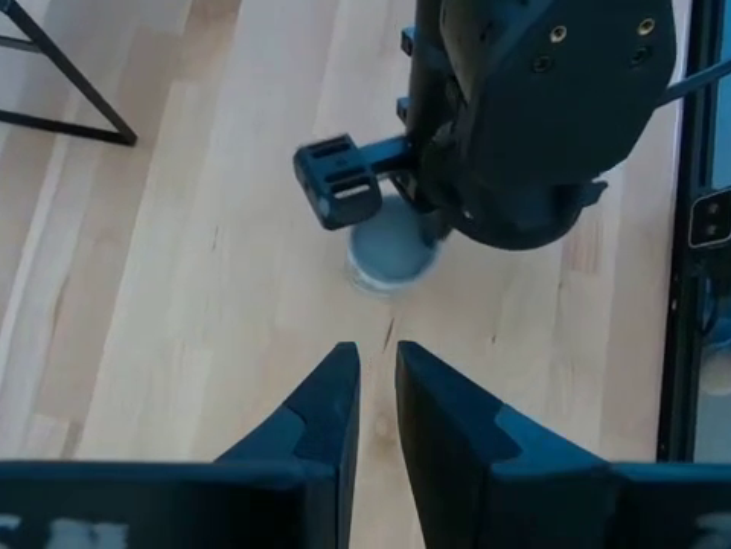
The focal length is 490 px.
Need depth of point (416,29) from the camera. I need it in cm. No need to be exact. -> 23
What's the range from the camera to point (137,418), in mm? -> 399
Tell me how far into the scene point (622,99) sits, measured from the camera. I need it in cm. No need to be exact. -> 17
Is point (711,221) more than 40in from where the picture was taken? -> no
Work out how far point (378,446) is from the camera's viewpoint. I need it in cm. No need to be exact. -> 41
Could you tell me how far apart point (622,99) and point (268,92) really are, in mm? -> 355
